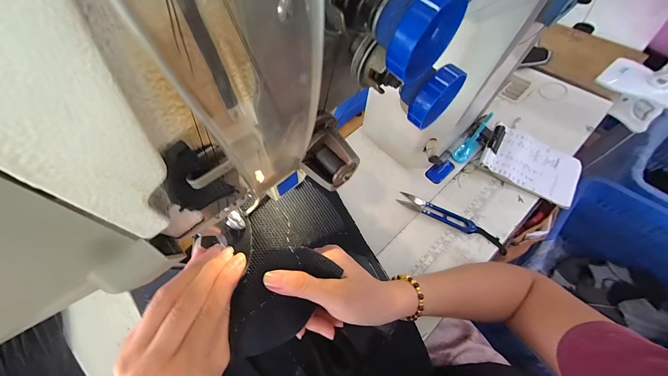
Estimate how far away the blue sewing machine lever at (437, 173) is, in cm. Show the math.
Opposite edges: (429, 180), (450, 161)
Physical size ≈ 4.8 cm
Size in the image = √((450 − 429)² + (180 − 161)²) = 28 px
Focal length ≈ 280 px
Depth = focal length × physical size ÷ size in the image = 280 × 4.8 ÷ 28 = 48.0 cm
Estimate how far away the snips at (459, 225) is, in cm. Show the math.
Opposite edges: (400, 193), (504, 245)
Physical size ≈ 17.5 cm
Size in the image = √((504 − 400)² + (245 − 193)²) = 116 px
Depth = focal length × physical size ÷ size in the image = 280 × 17.5 ÷ 116 = 42.2 cm
